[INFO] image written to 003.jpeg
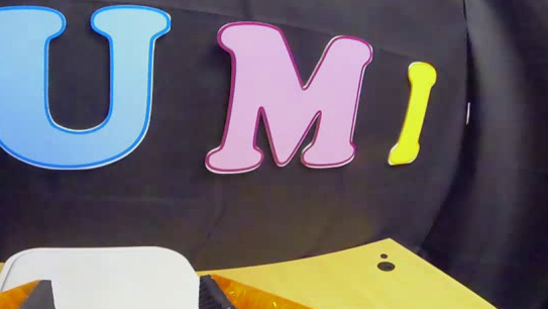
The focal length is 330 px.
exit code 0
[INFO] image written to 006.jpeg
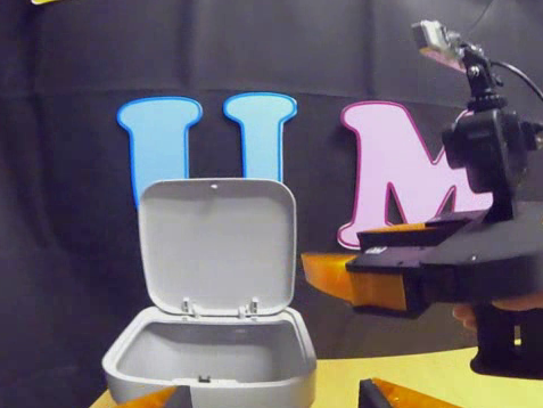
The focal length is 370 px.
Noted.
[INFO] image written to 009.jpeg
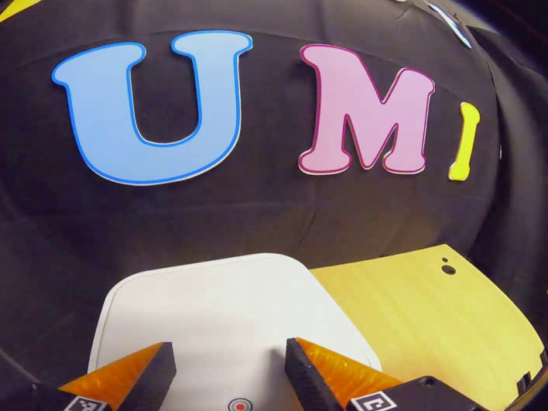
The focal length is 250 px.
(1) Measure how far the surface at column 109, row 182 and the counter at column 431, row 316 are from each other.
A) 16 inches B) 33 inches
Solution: B)
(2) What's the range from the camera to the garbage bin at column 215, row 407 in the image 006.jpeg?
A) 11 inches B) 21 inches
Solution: A)
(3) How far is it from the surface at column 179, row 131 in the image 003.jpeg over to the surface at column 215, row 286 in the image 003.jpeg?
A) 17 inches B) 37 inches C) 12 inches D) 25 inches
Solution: A)
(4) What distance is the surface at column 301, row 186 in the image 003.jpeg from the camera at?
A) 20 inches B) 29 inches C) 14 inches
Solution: B)
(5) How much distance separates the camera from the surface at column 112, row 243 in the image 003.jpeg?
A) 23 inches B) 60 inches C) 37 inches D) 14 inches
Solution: A)
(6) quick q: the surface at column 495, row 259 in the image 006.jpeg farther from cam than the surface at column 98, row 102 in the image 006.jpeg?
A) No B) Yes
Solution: A)
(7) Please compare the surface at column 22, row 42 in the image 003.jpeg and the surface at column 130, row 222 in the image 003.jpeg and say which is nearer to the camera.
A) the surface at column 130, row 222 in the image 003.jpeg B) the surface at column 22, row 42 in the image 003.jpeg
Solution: B)
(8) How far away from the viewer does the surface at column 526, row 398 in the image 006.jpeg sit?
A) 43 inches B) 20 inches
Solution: B)
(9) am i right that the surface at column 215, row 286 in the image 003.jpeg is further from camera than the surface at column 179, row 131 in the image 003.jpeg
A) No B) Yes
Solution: A)
